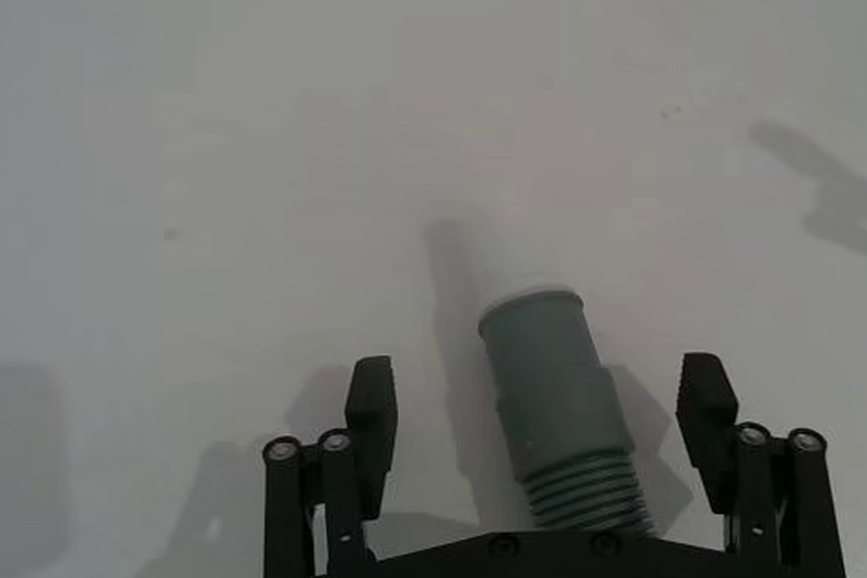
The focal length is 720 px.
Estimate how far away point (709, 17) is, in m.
0.261
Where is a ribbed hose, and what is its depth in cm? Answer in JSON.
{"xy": [594, 491], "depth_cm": 16.4}
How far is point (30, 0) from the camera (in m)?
0.256
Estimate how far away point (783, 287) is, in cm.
21.6
